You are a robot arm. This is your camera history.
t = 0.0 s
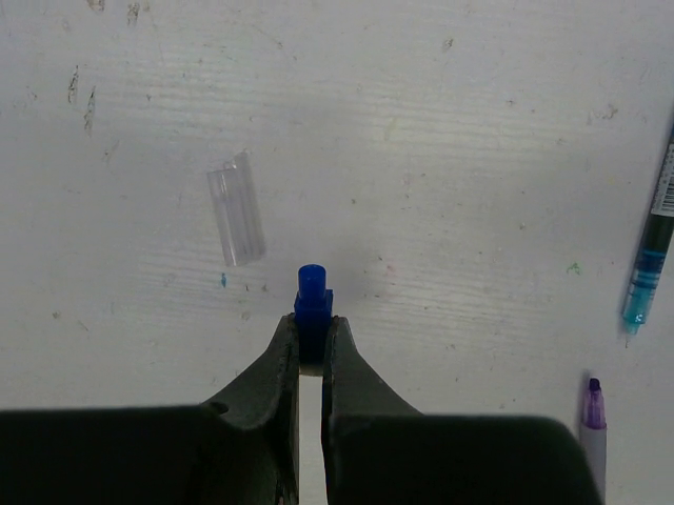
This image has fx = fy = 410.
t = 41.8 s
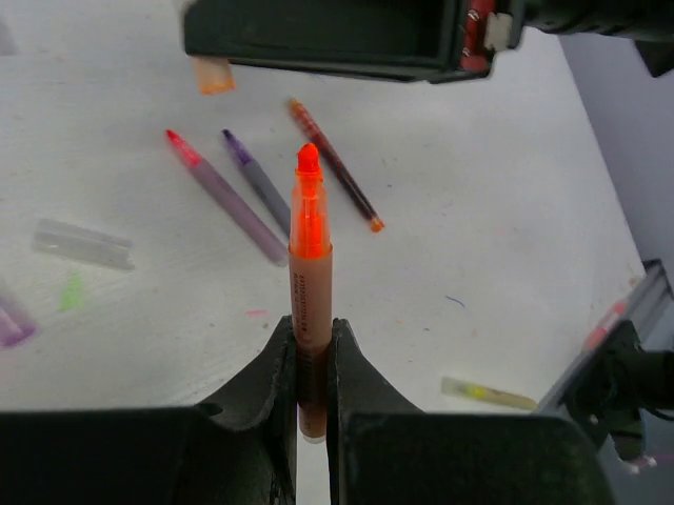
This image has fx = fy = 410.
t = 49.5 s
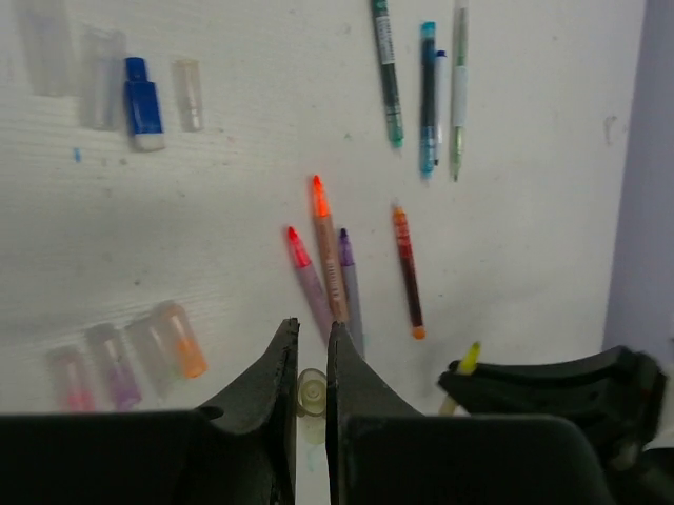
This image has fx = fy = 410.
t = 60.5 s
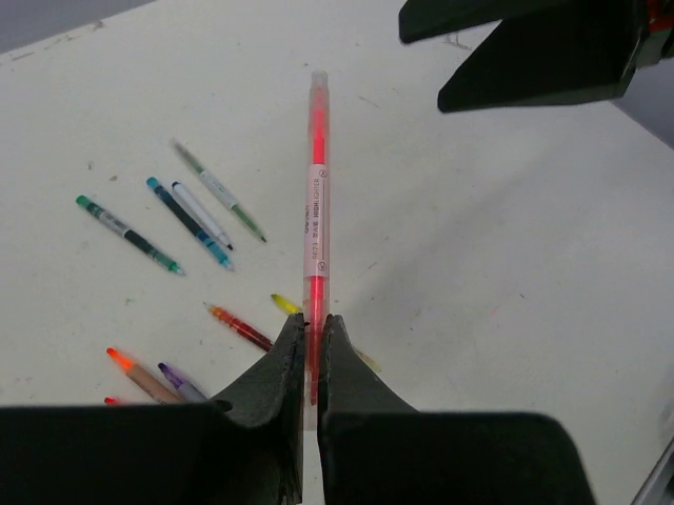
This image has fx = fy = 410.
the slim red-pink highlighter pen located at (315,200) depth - 16.2 cm.
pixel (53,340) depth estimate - 31.1 cm.
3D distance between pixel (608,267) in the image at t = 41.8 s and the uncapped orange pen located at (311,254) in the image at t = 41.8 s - 58.8 cm.
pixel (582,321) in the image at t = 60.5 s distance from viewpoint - 37.4 cm.
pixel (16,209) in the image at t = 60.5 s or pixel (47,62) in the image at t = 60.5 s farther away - Pixel (47,62) in the image at t = 60.5 s.
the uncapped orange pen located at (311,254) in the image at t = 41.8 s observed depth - 9.7 cm.
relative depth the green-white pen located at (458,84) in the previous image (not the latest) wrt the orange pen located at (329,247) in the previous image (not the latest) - 7.5 cm.
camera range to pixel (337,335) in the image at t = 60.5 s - 12.3 cm.
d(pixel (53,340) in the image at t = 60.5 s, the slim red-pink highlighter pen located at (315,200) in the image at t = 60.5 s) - 27.2 cm.
